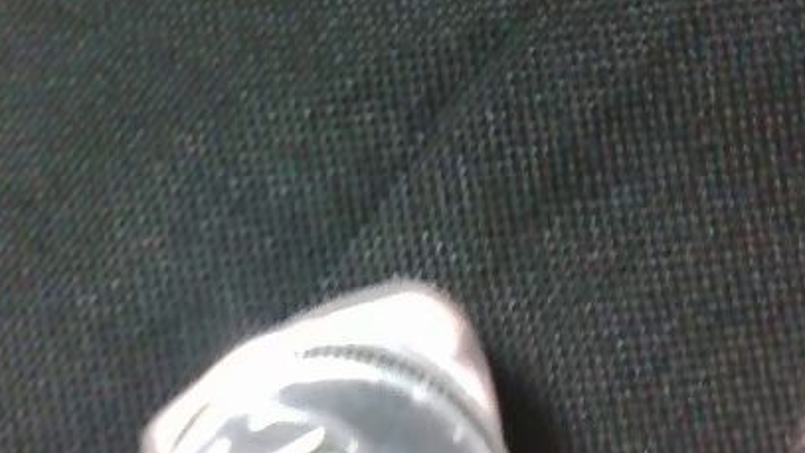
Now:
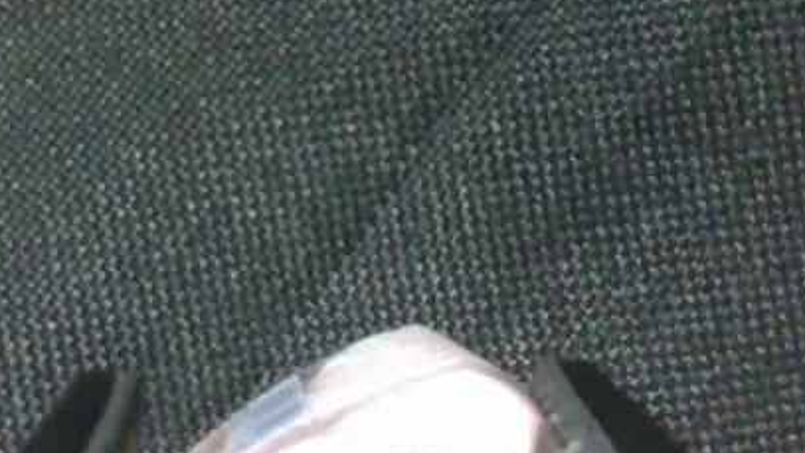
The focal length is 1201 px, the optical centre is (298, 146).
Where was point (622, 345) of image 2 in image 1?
[595, 301]
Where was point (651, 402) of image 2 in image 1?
[619, 349]
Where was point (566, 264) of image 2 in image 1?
[548, 232]
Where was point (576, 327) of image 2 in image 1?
[557, 286]
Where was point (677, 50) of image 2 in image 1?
[641, 52]
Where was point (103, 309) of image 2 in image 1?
[158, 270]
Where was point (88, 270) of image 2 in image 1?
[145, 236]
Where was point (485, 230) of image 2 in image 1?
[481, 203]
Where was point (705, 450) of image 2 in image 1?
[665, 390]
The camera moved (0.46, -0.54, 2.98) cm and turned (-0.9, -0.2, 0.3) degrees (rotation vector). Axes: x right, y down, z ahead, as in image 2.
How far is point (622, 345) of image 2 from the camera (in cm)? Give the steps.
Same point in image 1: (595, 301)
Lens distortion: small
With the camera's turn undone = (595, 301) rotated by (0.9, 0.2, -0.3) degrees = (600, 280)
Disparity in y = 280 − 345 = -65 px
Pixels from centre = 280 − 146 = 134 px
Depth = (focal length × move down − pixels from centre × move ahead) / disparity = (1201 × (-0.54) − 134 × 2.98) / (-65) = (-648.54 − 399.32) / (-65) = -1047.86 / (-65) = 16.1 cm
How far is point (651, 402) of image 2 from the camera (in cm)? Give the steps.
Same point in image 1: (619, 349)
Lens distortion: small
With the camera's turn undone = (619, 349) rotated by (0.9, 0.2, -0.3) degrees = (624, 328)
Disparity in y = 328 − 402 = -74 px
Pixels from centre = 328 − 146 = 182 px
Depth = (focal length × move down − pixels from centre × move ahead) / disparity = (1201 × (-0.54) − 182 × 2.98) / (-74) = (-648.54 − 542.36) / (-74) = -1190.9 / (-74) = 16.1 cm
